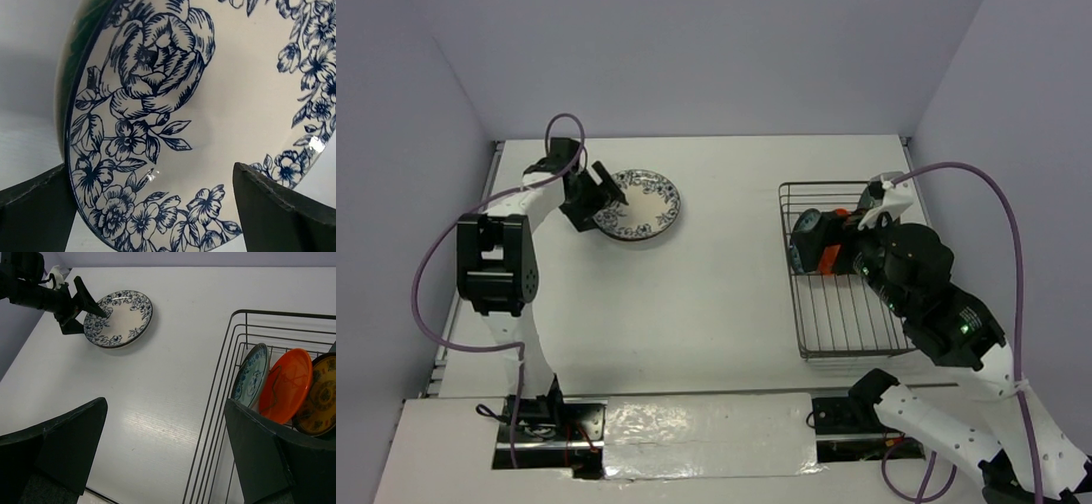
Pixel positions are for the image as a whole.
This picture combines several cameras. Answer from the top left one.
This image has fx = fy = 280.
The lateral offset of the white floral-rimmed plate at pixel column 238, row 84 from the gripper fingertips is 0.051 meters to the right.
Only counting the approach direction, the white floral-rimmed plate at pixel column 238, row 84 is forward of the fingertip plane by 0.057 meters.
